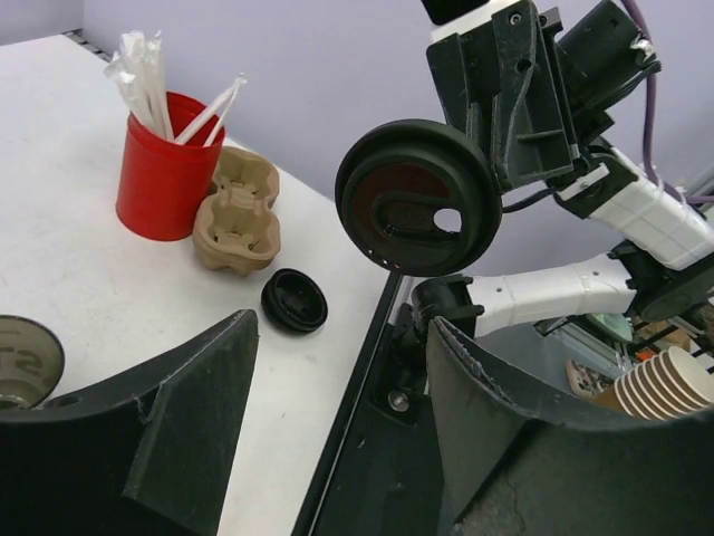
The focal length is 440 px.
(1) A tight bounding box around the black round lid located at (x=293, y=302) must grow to also include the red cup. Which side edge has to be pushed outward, the right or left one?
Solution: Left
(2) If the black round lid tows the red cup behind it, which way is the pair heading in the image, left or right?
Solution: Right
